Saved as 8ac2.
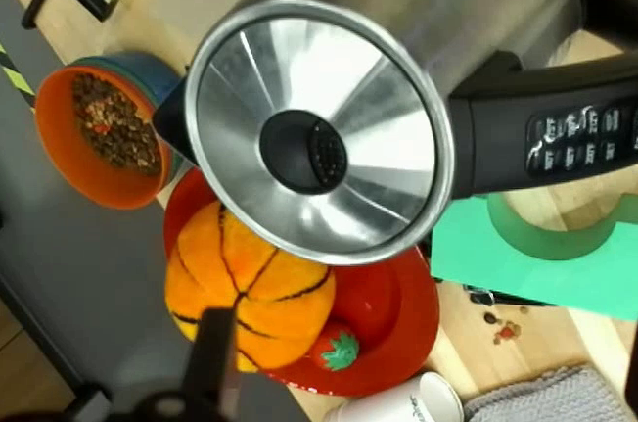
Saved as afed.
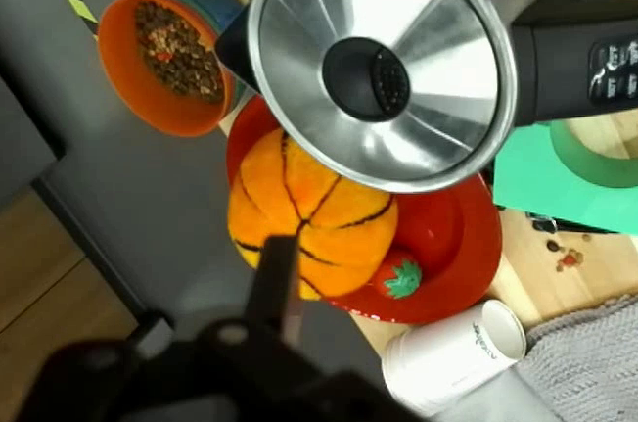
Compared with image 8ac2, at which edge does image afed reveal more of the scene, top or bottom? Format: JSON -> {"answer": "bottom"}
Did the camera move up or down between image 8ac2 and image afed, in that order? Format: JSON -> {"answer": "down"}
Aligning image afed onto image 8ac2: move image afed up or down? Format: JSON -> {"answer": "down"}
